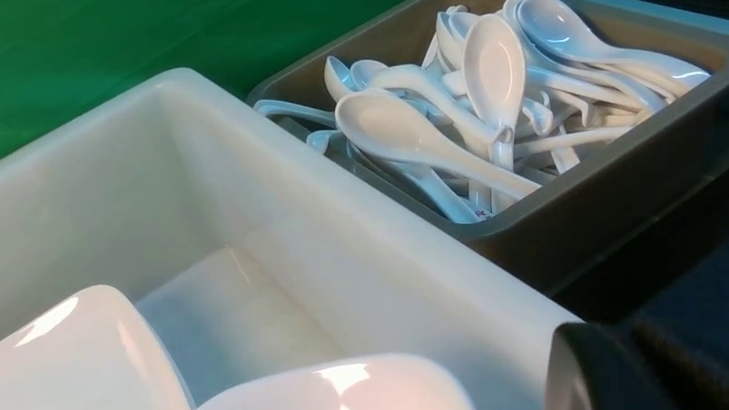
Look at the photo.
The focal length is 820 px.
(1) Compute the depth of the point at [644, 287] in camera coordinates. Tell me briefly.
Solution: Around 493 millimetres.
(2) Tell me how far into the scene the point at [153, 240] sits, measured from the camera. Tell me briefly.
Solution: The depth is 638 millimetres.
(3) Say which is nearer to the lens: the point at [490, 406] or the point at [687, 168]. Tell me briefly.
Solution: Closer: the point at [490, 406]
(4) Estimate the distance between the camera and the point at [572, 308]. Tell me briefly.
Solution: That's 490 millimetres.
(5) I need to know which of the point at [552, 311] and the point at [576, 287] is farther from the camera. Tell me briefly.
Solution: The point at [576, 287] is more distant.
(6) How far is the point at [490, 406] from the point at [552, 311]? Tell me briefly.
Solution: Just about 64 millimetres.
